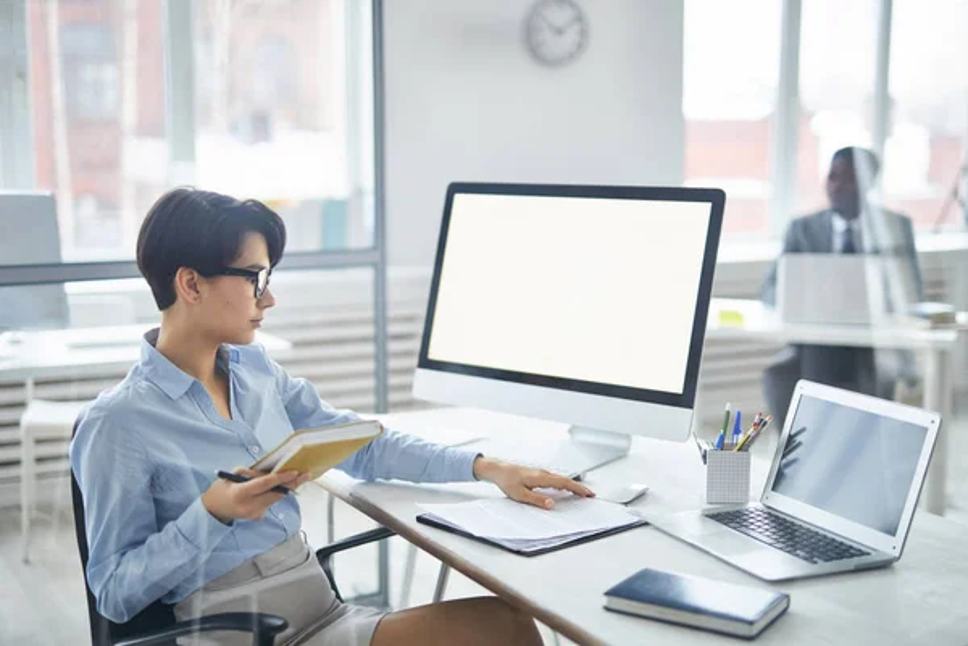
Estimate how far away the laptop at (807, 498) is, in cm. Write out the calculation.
Endpoints: (650, 518), (914, 516)
True span ≈ 34.6 cm
Apparent span = √((914 - 650)² + (518 - 516)²) = 264 px
Focal length ≈ 1130 px
Distance from the camera = focal length · true span / apparent span = 1130 · 34.6 / 264 = 148.1 cm
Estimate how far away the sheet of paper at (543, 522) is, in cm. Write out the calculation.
Endpoints: (423, 518), (641, 519)
True span ≈ 30.6 cm
Apparent span = √((641 - 423)² + (519 - 518)²) = 218 px
Distance from the camera = focal length · true span / apparent span = 1130 · 30.6 / 218 = 158.6 cm
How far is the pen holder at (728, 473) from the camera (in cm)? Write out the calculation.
Endpoints: (728, 450), (728, 505)
True span ≈ 8.0 cm
Apparent span = 505 - 450 = 55 px
Distance from the camera = focal length · true span / apparent span = 1130 · 8.0 / 55 = 164.4 cm
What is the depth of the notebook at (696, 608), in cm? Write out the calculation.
Endpoints: (609, 588), (778, 618)
True span ≈ 18.8 cm
Apparent span = √((778 - 609)² + (618 - 588)²) = 172 px
Distance from the camera = focal length · true span / apparent span = 1130 · 18.8 / 172 = 123.5 cm
